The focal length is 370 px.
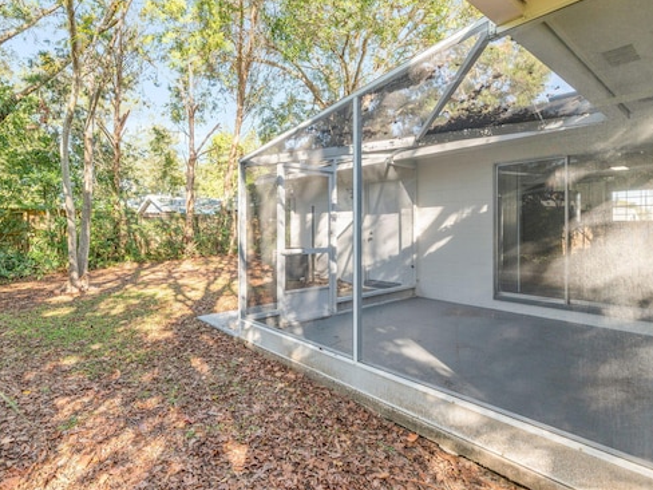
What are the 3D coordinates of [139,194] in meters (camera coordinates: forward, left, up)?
(12.68, 6.84, 1.83)

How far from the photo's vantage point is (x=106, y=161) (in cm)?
1264

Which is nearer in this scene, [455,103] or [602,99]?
[602,99]

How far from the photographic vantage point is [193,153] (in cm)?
1210

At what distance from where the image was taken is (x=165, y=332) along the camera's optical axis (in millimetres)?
5077

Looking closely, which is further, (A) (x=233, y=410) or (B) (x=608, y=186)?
(A) (x=233, y=410)

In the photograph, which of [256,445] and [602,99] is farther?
[256,445]

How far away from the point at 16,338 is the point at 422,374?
201 inches

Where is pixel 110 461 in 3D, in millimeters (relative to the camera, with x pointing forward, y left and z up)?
(2338, 1456, -1449)

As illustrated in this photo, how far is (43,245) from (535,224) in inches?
416

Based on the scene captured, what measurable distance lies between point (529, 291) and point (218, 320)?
13.8 feet

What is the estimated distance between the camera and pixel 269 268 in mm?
4777

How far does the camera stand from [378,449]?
8.67 feet

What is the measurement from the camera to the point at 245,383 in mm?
3612

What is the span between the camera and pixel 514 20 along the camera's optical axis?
2.32 meters

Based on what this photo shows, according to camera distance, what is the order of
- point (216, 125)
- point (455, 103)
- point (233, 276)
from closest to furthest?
point (455, 103), point (233, 276), point (216, 125)

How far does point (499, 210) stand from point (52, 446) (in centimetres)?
430

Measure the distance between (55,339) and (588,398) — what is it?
557cm

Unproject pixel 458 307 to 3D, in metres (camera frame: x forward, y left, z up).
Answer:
(5.04, -1.68, -0.81)

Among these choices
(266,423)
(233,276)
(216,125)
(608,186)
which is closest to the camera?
(608,186)

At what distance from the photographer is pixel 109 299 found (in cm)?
680

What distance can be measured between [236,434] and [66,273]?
8752 mm

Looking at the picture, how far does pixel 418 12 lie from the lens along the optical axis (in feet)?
32.0
